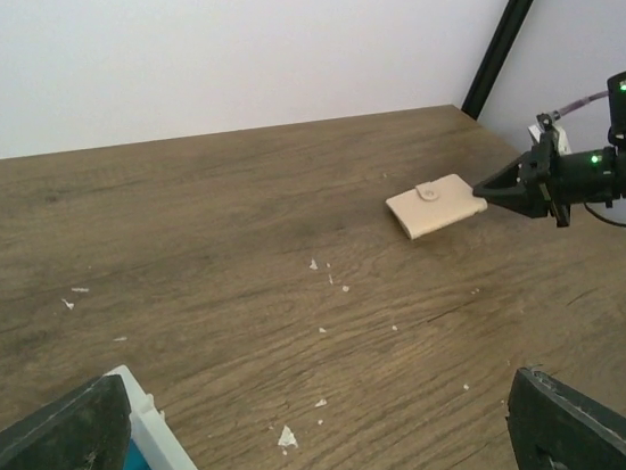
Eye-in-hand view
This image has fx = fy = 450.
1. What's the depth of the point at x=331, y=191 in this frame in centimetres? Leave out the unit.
60.4
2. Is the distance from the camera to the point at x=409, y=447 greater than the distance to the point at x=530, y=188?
No
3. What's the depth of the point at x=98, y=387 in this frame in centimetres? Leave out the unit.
8.4
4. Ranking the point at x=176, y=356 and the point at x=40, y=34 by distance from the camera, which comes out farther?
point at x=40, y=34
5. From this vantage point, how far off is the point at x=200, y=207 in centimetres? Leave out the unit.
53.3
